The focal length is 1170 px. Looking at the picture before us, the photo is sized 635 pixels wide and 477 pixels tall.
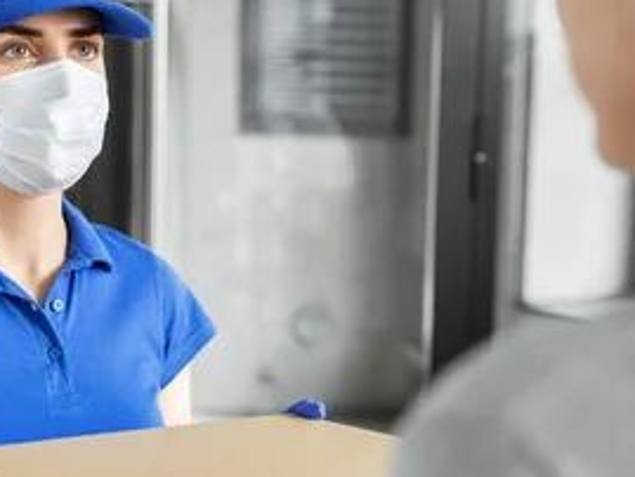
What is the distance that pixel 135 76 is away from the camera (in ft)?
7.17

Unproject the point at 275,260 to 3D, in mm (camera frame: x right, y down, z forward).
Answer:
(-87, 46, 2376)

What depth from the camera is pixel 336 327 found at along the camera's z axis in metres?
2.44

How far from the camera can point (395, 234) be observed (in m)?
2.45

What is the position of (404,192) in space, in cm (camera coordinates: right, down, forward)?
(18, -9, 244)

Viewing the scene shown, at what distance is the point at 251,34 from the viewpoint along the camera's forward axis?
2.30 m

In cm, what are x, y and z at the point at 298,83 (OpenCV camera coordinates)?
(-4, -31, 234)

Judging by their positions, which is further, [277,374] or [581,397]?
[277,374]

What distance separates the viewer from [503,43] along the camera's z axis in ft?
7.99

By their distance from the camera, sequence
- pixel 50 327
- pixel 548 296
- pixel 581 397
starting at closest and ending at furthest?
1. pixel 581 397
2. pixel 50 327
3. pixel 548 296

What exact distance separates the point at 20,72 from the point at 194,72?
0.98 m

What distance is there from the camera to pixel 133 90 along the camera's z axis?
7.16ft

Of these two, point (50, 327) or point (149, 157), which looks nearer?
point (50, 327)

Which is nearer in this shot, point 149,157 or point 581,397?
point 581,397

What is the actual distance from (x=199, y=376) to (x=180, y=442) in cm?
146

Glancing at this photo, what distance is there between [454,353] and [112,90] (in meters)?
0.89

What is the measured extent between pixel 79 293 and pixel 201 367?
3.54 ft

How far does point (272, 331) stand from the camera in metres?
2.38

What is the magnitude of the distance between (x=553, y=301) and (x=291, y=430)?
1.75 m

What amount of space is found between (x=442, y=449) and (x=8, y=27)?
99cm

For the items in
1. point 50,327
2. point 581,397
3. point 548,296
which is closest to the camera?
point 581,397

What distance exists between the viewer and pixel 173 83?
88.0 inches

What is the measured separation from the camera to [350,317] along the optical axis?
8.00ft
